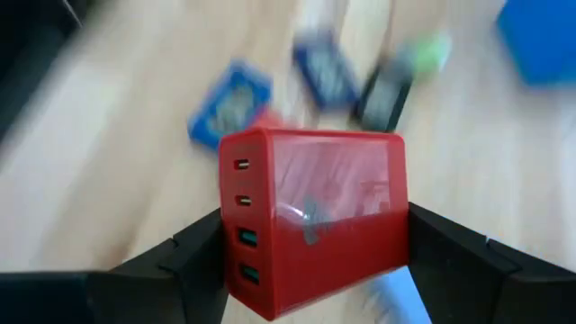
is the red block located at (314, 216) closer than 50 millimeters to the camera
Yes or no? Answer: No
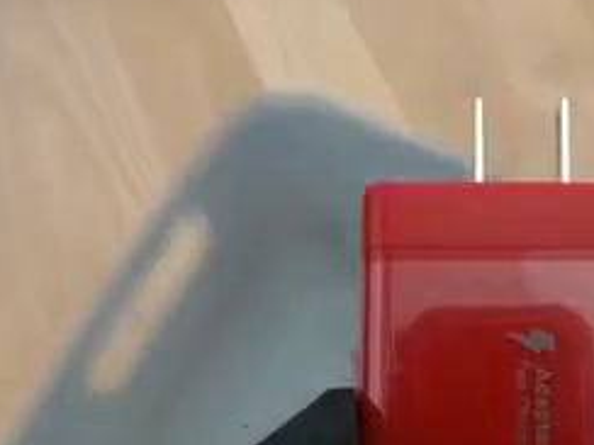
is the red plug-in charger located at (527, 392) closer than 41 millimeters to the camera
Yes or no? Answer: No
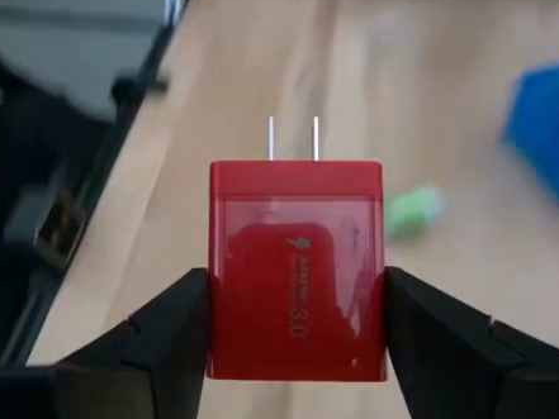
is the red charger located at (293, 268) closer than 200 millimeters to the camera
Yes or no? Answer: Yes
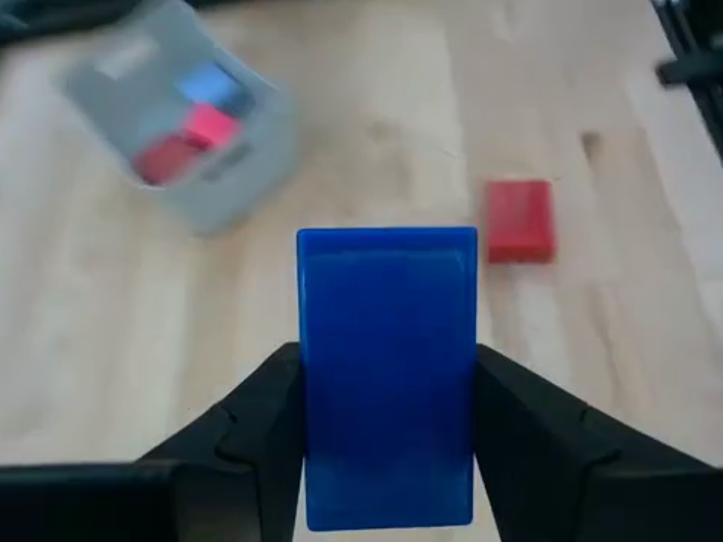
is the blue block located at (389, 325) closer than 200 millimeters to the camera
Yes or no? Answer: Yes
